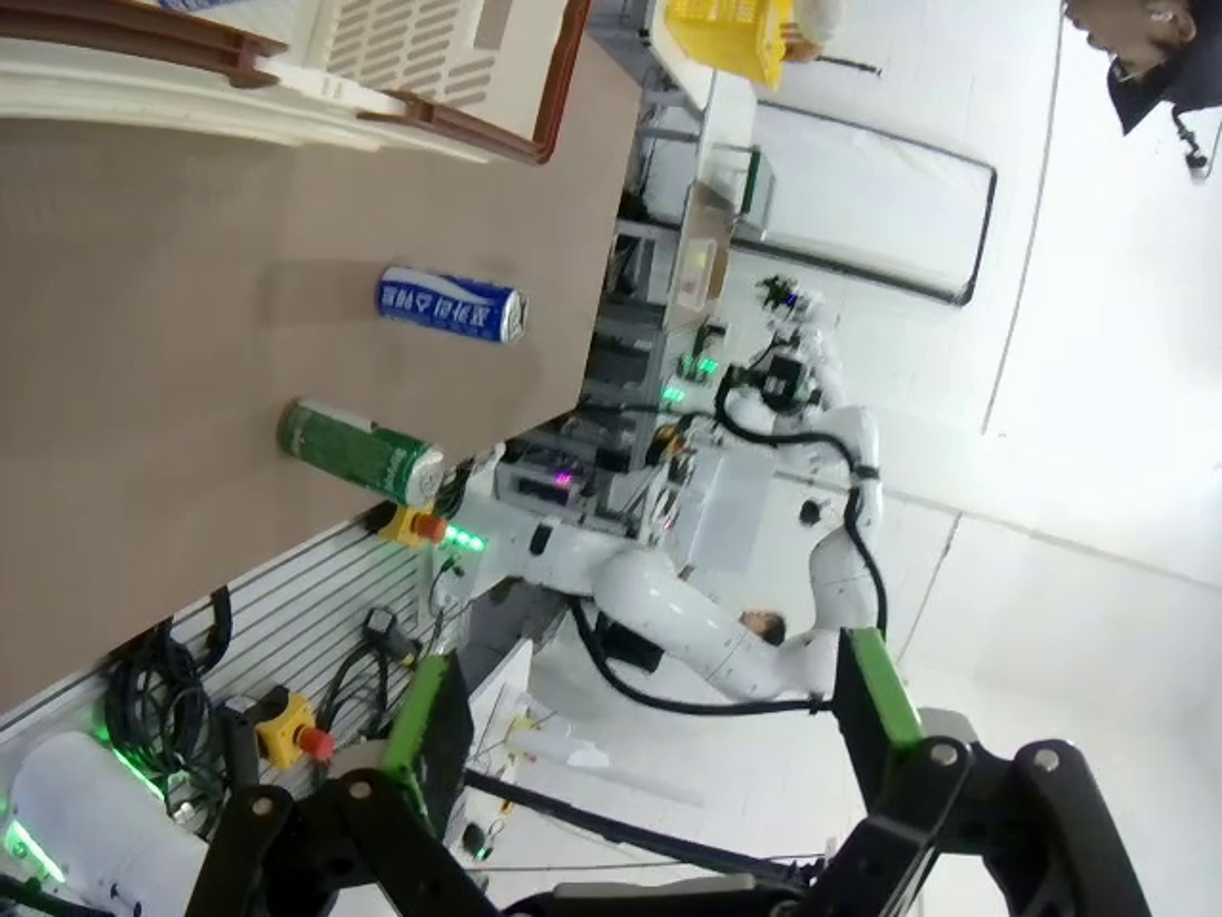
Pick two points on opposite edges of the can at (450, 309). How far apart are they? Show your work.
Actual span ≈ 4.6 cm
Edge pixels: (446, 330), (457, 278)
Span in the image = √((457 - 446)² + (330 - 278)²) = 53 px
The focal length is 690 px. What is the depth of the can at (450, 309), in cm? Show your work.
Distance = focal length · actual span / span in the image = 690 · 4.6 / 53 = 59.9 cm
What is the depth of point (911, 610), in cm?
464.5
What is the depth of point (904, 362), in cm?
423.3
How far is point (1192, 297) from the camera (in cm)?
338.1
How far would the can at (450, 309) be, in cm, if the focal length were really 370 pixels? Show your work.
Distance = focal length · actual span / span in the image = 370 · 4.6 / 53 = 32.1 cm
